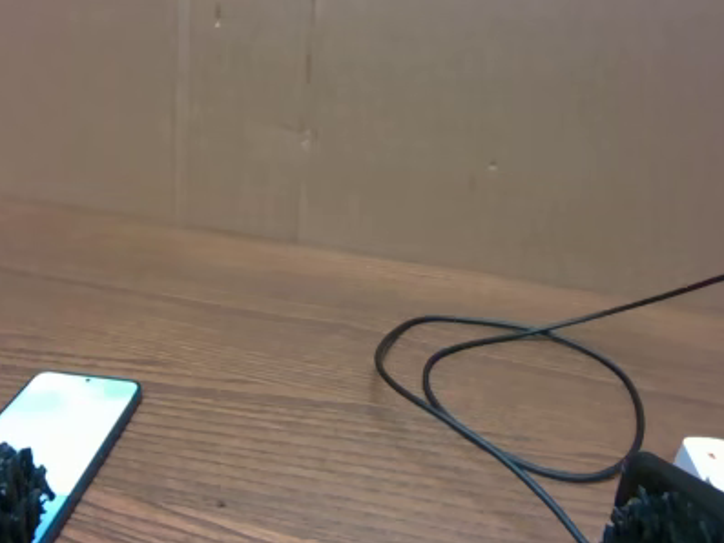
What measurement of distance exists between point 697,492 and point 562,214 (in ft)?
1.795

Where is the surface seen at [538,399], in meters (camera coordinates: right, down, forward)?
(0.129, 0.094, 0.441)

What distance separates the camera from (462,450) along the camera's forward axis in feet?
1.257

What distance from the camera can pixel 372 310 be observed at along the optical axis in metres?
0.536

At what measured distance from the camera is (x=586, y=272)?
0.615m

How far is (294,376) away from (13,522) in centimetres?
35.2

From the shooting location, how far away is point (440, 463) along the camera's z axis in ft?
1.215

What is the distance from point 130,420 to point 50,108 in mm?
446

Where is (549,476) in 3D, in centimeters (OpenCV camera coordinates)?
(11.5, 12.6, 37.0)

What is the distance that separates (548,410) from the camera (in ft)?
1.413

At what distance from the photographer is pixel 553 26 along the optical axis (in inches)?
21.12

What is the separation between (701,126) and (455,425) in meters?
0.369

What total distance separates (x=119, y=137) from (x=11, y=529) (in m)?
0.636

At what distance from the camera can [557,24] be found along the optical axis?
0.536 metres

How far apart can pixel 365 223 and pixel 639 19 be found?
0.314 meters

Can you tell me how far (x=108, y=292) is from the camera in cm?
51.8

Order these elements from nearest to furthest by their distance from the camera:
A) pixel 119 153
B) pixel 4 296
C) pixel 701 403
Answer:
1. pixel 701 403
2. pixel 4 296
3. pixel 119 153

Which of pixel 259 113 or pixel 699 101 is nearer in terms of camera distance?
pixel 699 101

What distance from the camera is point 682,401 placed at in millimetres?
458

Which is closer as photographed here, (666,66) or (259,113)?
(666,66)

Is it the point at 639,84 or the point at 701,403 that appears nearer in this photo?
the point at 701,403

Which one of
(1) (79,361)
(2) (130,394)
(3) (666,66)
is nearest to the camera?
(2) (130,394)

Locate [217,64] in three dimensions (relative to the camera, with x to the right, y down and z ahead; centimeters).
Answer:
(-15.0, -21.4, 60.2)
